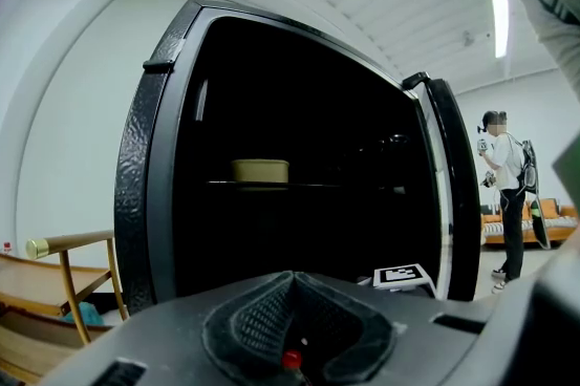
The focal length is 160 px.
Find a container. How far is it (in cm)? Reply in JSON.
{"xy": [260, 170], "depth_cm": 24.3}
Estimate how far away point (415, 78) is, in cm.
20.3
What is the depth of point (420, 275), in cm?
15.4
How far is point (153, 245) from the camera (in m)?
0.066
